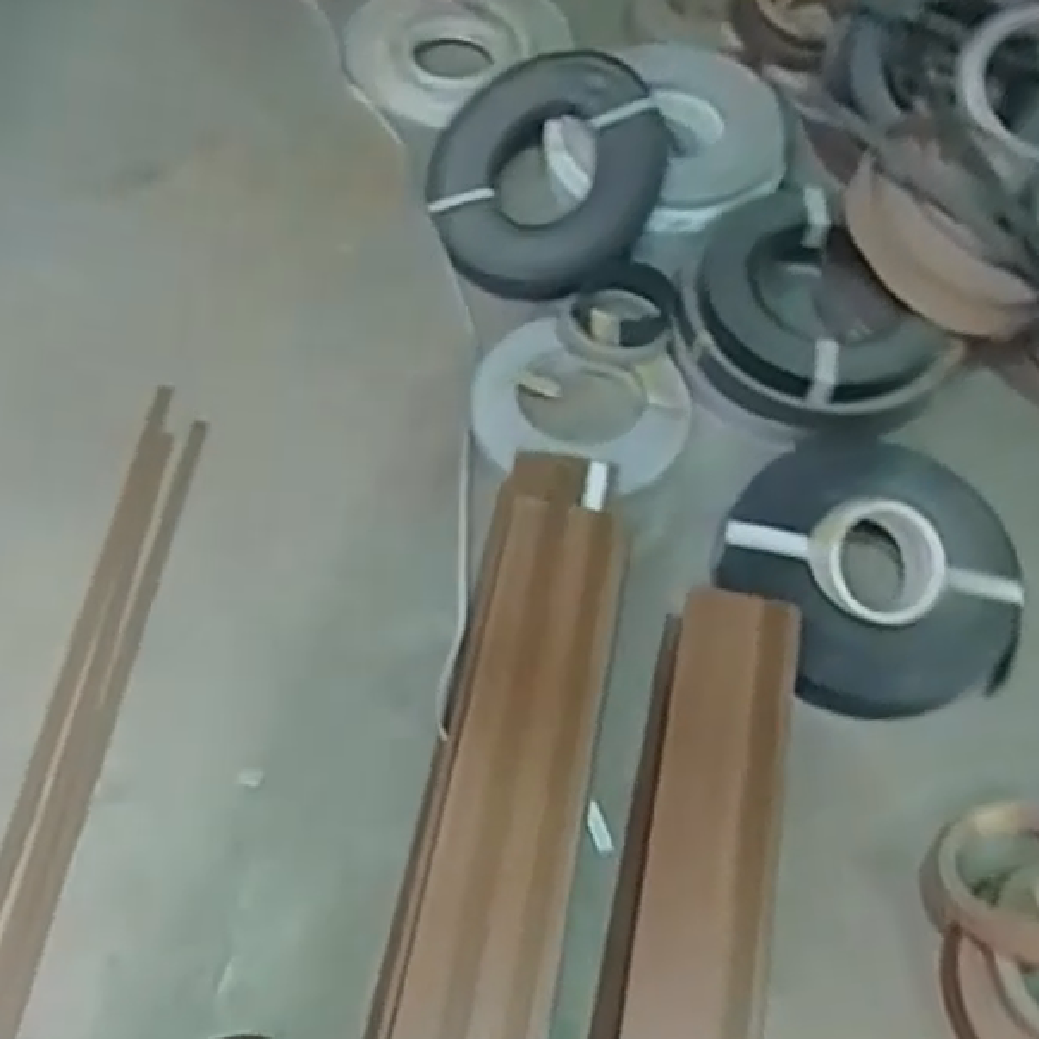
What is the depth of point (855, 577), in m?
1.342
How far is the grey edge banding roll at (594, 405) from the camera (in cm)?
150.1
